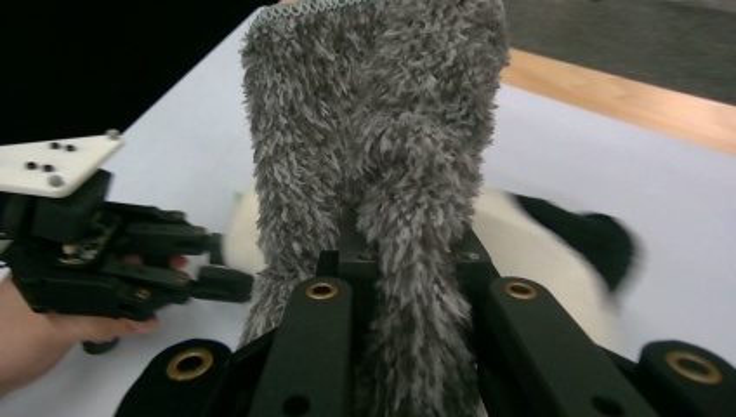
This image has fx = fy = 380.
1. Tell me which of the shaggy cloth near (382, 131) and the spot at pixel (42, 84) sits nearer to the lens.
shaggy cloth near (382, 131)
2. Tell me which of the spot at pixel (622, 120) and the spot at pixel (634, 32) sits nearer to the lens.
spot at pixel (622, 120)
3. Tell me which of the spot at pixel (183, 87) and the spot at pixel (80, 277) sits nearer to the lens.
spot at pixel (80, 277)
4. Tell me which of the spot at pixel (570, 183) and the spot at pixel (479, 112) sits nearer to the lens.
spot at pixel (479, 112)
